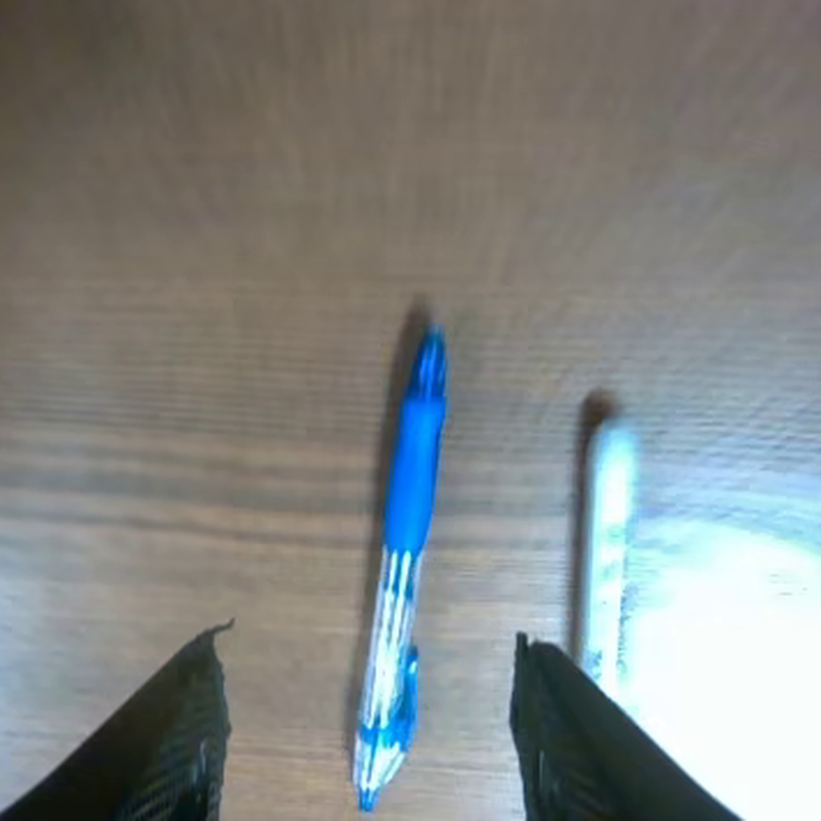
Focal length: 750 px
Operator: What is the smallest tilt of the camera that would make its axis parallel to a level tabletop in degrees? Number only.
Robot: 73
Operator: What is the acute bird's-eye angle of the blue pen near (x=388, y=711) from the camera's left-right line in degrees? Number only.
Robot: 84
